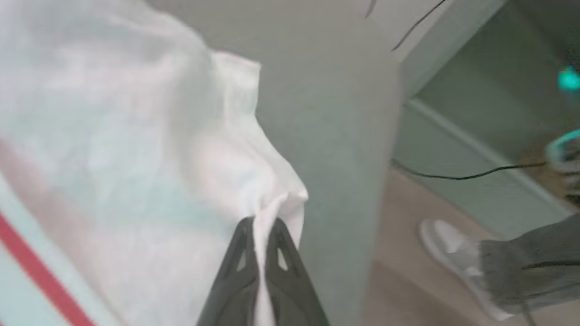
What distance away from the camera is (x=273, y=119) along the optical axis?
22.7 cm

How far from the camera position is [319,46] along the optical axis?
0.338 meters

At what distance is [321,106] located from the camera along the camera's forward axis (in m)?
0.277

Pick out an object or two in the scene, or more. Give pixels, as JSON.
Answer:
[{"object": "white sleeve", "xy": [95, 145]}]

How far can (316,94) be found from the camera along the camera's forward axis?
0.924 feet

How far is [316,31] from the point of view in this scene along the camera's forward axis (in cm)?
35.7

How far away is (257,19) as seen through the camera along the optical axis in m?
0.301

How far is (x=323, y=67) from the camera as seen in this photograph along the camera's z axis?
317mm

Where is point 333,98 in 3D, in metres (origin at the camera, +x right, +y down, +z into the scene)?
(0.035, -0.053, 0.294)

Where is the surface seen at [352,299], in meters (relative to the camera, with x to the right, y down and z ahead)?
(0.034, 0.076, 0.183)

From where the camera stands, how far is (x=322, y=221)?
20.5 centimetres

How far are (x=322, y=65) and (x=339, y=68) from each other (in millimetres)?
23
